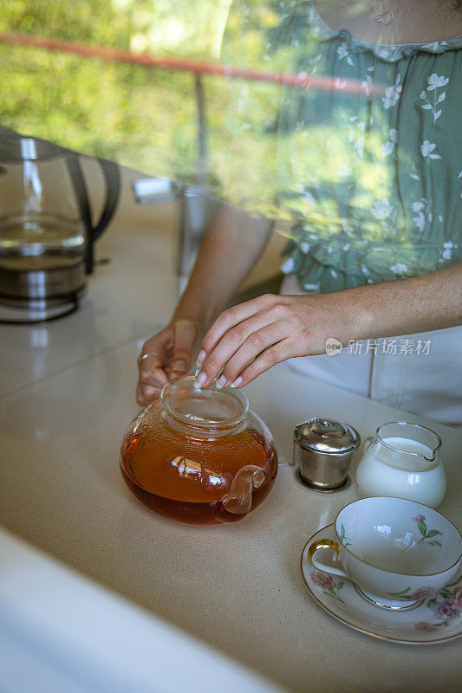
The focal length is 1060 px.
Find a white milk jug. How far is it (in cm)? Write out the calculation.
Location: (402, 464)
Edge pixels: (364, 454), (445, 476)
Size in pixels = sqrt((445 - 364)**2 + (476 - 454)**2) = 84 px
Actual size ~ 7.8 cm
Distance from the camera = focal length * actual size / size in pixels = 1060 * 7.8 / 84 = 98.4 cm
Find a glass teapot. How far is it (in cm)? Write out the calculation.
Location: (198, 456)
Edge pixels: (124, 438), (276, 471)
Size in pixels = sqrt((276 - 124)**2 + (471 - 438)**2) = 156 px
Actual size ~ 14.2 cm
Distance from the camera = focal length * actual size / size in pixels = 1060 * 14.2 / 156 = 96.5 cm
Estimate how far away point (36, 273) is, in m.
1.444
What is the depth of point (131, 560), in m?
0.935
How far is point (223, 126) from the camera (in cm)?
111.3
